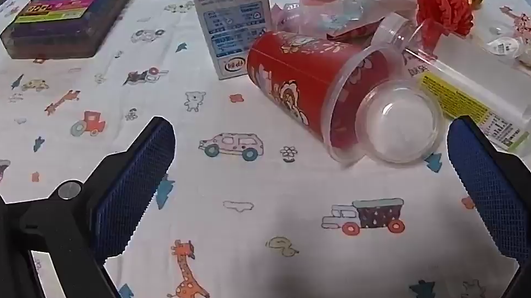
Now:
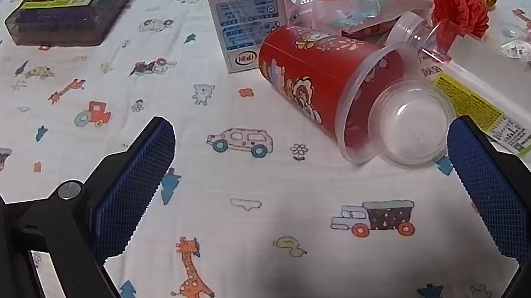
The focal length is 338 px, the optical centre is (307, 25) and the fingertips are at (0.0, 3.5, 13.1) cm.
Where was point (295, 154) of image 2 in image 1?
[285, 156]
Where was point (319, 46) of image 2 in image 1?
[304, 49]
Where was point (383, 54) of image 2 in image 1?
[366, 55]
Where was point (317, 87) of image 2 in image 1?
[303, 90]
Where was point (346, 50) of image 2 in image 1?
[330, 52]
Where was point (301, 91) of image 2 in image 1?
[288, 94]
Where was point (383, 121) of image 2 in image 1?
[369, 121]
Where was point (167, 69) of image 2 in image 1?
[159, 77]
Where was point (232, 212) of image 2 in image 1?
[225, 215]
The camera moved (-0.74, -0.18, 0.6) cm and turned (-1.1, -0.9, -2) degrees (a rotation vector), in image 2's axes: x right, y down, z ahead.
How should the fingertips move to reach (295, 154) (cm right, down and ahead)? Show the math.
In image 1: (285, 156)
Lens distortion: small
Without the rotation = (285, 156) rotated by (1.1, 0.9, 2) degrees = (286, 148)
Parallax in x = 286 - 295 = -9 px, too small to triangulate
Estimated depth ≈ 24.5 cm
Right of the camera ≈ -0.9 cm
Down from the camera ≈ 9.9 cm
From the fingertips = (right, down, depth) - fingertips = (-0.9, 9.9, 24.5) - (0.0, 3.5, 13.1) = (-0.9, 6.4, 11.4) cm
Would the fingertips close on that exact spot? no
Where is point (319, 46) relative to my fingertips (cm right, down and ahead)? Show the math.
In image 1: (304, 49)
Lens distortion: small
Without the rotation = (304, 49) rotated by (1.1, 0.9, 2) degrees = (309, 42)
Parallax in x = 309 - 319 = -10 px
Pixels from centre = 309 - 307 = 2 px
Depth = (focal length · move right - pixels from centre · move ahead) / parallax = (338 · (-0.74) - 2 · 0.6) / (-10) = (-250.12 - 1.2) / (-10) = -251.32 / (-10) = 25.1 cm
Right of the camera = (x - centre x) · depth / focal length = (319 - 307) · 25.1 / 338 = 0.9 cm
Down from the camera = (y - centre y) · depth / focal length = (46 - 25) · 25.1 / 338 = 1.6 cm
From the fingertips = (right, down, depth) - fingertips = (0.9, 1.6, 25.1) - (0.0, 3.5, 13.1) = (0.9, -1.9, 12.0) cm
Would the fingertips close on that exact spot? no
